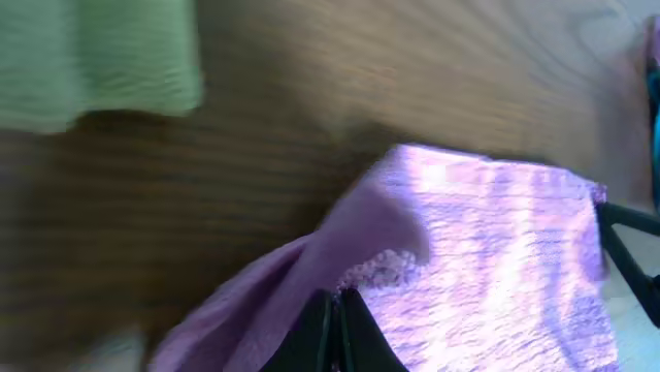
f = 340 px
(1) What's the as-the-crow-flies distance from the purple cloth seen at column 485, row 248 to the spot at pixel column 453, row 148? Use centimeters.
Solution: 5.7cm
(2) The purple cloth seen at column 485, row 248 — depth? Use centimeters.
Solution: 18.2cm
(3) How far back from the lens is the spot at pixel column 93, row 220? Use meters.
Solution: 0.092m
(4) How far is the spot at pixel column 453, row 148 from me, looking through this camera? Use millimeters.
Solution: 179mm
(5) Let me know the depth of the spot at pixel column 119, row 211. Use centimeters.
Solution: 9.5cm
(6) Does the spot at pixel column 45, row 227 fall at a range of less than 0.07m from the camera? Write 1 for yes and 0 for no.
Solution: 0
